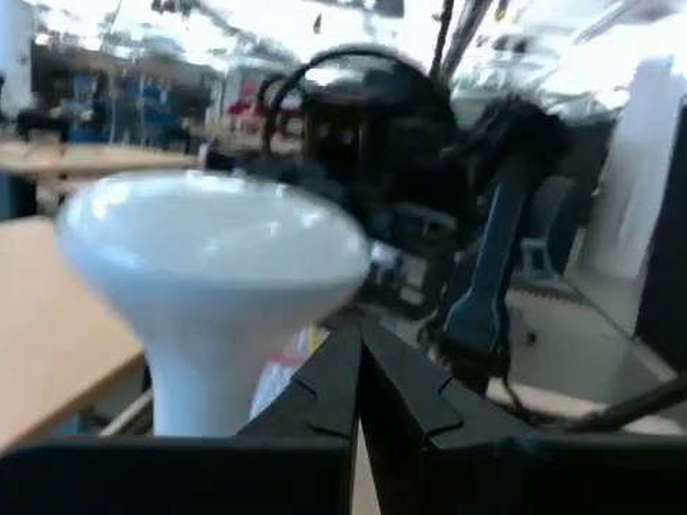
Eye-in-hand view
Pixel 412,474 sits 7cm from the camera.
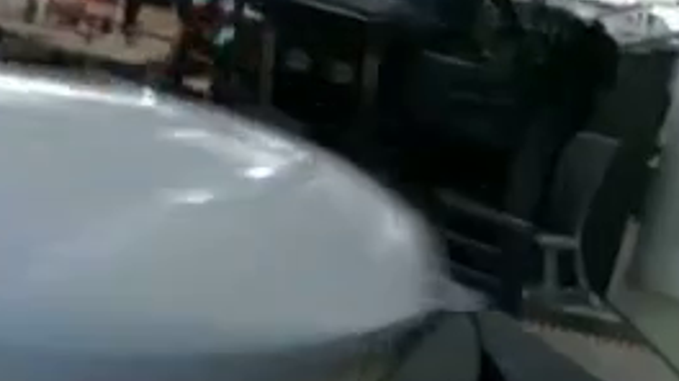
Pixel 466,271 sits 25cm from the camera.
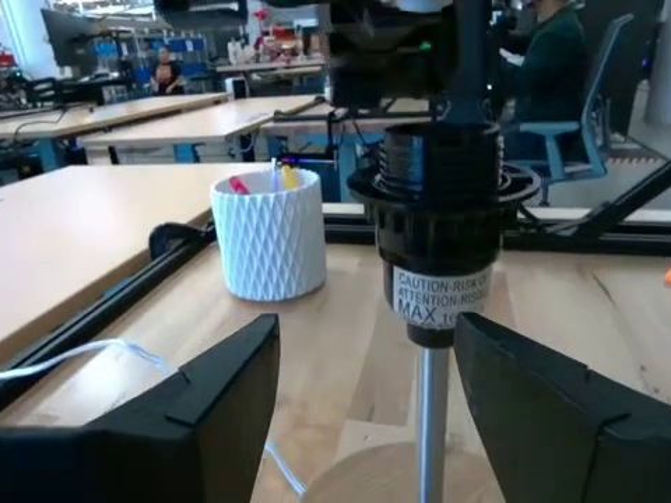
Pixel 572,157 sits 214cm from the camera.
